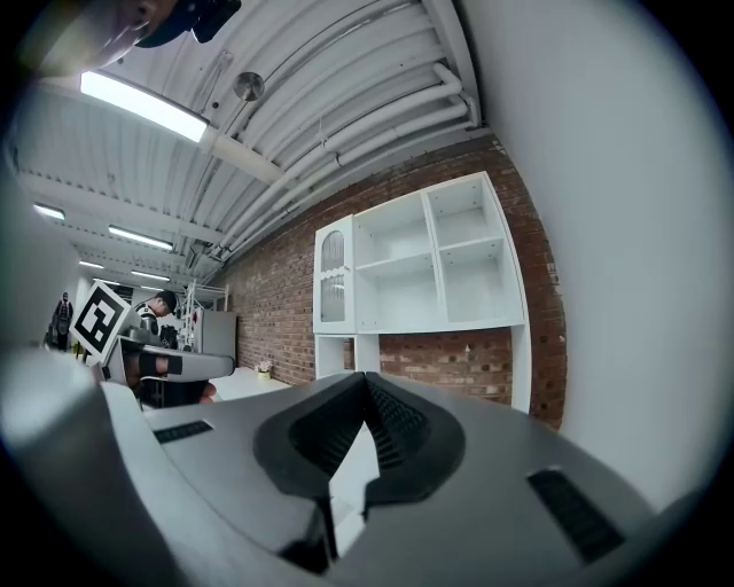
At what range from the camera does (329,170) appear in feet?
4.014

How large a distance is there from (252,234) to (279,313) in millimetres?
1251

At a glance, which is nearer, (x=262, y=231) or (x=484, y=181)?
(x=484, y=181)

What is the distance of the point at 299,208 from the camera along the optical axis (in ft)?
5.703

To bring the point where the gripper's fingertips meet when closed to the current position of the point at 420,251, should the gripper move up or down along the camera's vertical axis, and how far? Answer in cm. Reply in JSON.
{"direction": "up", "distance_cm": 21.9}

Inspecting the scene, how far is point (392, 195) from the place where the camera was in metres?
1.195

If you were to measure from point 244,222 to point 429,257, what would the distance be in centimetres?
216.4

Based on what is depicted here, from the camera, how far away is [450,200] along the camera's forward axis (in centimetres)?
75.6

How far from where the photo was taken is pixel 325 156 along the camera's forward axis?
1172mm

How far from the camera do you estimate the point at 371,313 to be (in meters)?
0.938

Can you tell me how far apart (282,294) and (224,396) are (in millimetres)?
1098

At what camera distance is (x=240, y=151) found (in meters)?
1.086

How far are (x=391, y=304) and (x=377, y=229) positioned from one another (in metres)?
0.477

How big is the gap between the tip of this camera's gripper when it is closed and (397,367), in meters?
0.990

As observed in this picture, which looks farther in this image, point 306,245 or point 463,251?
point 306,245

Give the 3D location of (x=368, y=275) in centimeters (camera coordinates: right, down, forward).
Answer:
(0.6, -8.7, 97.7)

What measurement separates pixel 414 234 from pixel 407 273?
24.0cm

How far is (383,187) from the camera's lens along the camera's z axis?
1.251 meters

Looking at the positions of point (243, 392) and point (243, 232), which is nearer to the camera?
point (243, 392)

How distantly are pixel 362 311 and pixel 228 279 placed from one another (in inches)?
132.88

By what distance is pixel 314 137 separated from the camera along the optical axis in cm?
123.0

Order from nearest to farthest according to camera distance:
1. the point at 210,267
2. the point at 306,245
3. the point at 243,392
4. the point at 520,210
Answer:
the point at 520,210 → the point at 243,392 → the point at 306,245 → the point at 210,267

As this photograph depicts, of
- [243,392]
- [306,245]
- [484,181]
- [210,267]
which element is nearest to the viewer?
[484,181]

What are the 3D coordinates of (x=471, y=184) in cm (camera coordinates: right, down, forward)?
(47.3, -48.5, 63.8)

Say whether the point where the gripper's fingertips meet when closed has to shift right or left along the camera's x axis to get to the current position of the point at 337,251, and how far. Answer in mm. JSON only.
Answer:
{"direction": "left", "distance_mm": 160}

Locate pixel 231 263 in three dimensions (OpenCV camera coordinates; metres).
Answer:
(-2.762, -0.564, 2.939)

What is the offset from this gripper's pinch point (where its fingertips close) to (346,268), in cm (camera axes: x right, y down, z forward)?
(-9.9, -16.6, 76.8)
